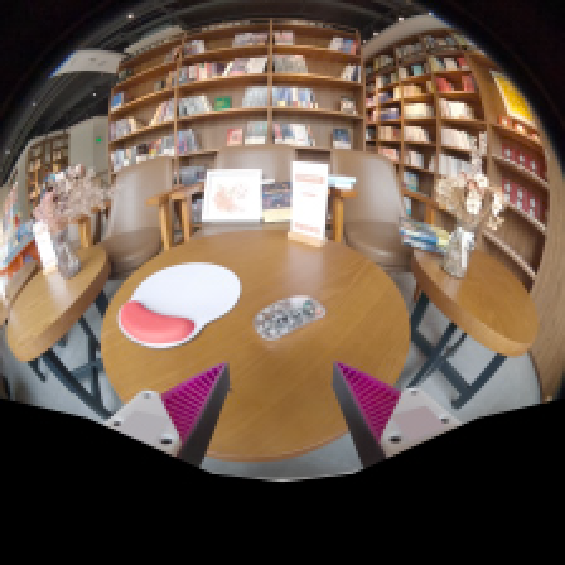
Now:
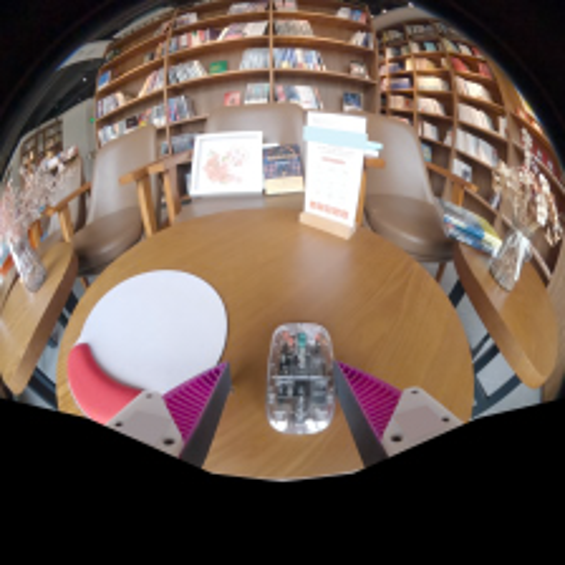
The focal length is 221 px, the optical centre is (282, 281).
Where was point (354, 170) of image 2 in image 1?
[322, 199]
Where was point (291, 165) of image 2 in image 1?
[284, 198]
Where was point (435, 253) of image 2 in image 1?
[402, 263]
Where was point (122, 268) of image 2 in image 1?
[161, 262]
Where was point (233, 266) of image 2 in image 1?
[243, 260]
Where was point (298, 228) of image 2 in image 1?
[286, 242]
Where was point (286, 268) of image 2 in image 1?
[277, 262]
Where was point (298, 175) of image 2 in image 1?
[290, 206]
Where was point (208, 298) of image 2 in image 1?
[227, 276]
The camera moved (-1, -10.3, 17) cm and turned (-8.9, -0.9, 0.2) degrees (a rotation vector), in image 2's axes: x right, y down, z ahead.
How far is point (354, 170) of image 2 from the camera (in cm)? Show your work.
Same point in image 1: (322, 199)
Lens distortion: too large to triangulate
Estimated depth ≈ 31.3 cm
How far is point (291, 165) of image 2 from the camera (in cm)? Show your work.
Same point in image 1: (284, 198)
Lens distortion: too large to triangulate
Estimated depth ≈ 79.8 cm
